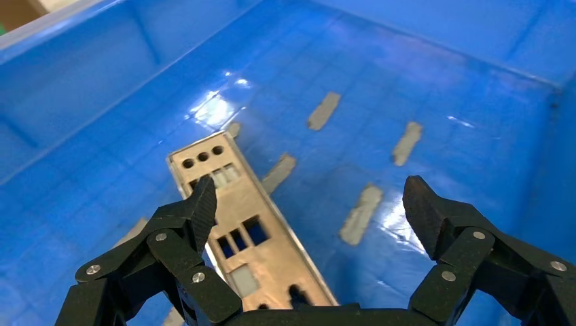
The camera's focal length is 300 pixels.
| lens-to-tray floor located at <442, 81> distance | 25cm |
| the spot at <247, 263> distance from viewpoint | 15cm |
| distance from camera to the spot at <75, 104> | 21cm |
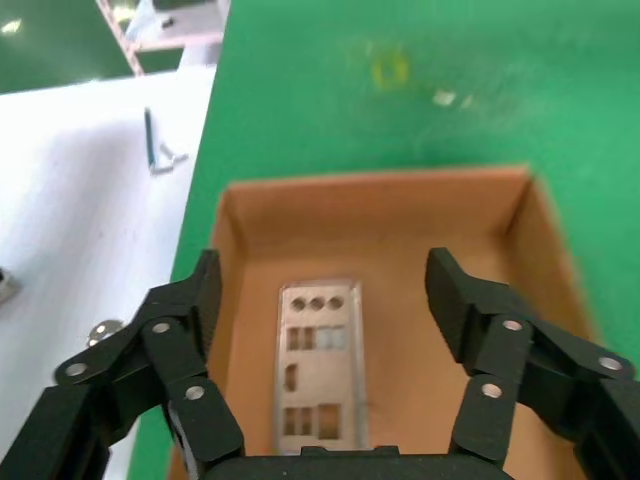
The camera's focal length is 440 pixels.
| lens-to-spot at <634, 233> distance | 29cm |
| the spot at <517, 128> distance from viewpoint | 35cm |
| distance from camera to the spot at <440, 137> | 35cm |
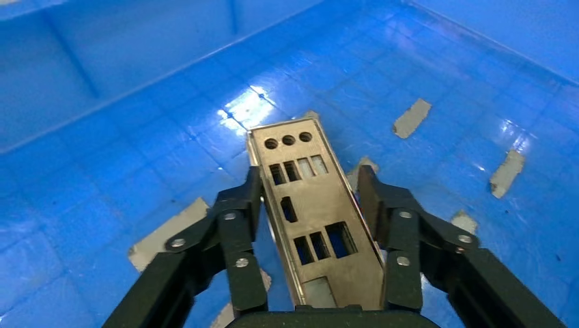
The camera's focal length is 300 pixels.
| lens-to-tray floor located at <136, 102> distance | 20cm |
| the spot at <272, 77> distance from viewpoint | 22cm |
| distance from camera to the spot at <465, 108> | 22cm |
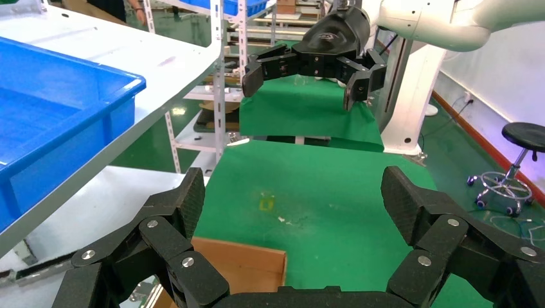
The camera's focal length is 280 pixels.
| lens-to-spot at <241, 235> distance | 62cm |
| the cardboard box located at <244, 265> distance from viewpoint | 55cm |
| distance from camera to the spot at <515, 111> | 286cm |
